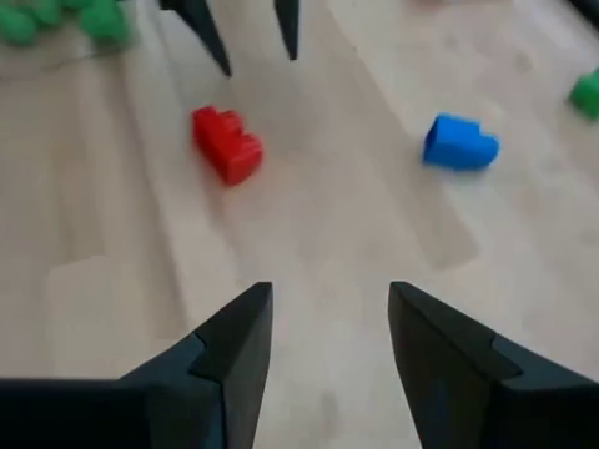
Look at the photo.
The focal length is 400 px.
Q: Sweeping your gaze from the left side of the picture, which of the blue block @ (462,149) or the red block @ (230,147) would you notice later?
A: the blue block
Q: If a robot misplaced the red block @ (230,147) onto the blue block @ (462,149)'s location, which direction in the image fixes it, left or right?
A: left
